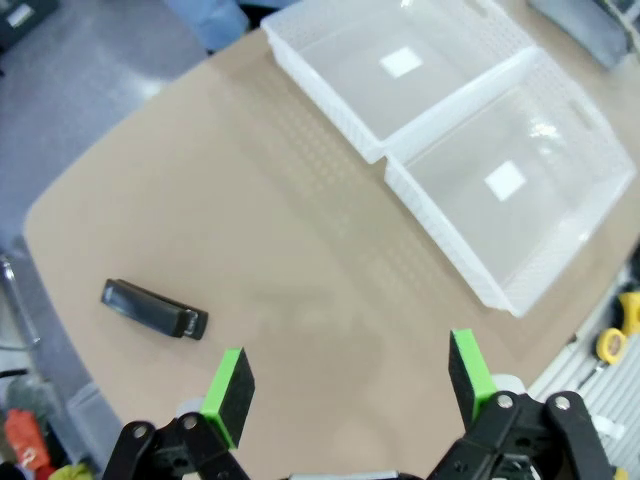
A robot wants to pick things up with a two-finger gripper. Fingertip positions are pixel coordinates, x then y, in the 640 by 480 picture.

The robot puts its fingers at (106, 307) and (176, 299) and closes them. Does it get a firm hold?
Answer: No

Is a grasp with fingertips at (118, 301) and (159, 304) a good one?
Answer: No

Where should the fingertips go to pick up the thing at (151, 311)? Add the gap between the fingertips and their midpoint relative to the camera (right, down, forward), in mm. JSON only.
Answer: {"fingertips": [[140, 329], [153, 283]], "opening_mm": 51, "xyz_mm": [-185, 64, 350]}

